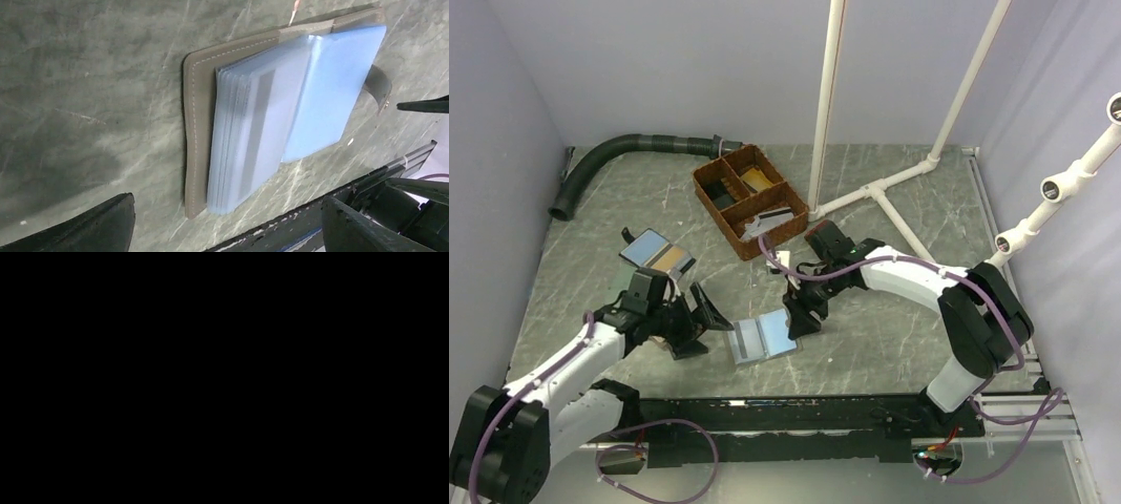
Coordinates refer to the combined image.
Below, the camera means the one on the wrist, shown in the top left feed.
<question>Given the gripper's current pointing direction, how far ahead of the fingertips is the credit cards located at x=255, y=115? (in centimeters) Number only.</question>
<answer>4.6</answer>
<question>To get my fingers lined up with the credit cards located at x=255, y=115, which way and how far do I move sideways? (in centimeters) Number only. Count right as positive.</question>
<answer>1.3</answer>
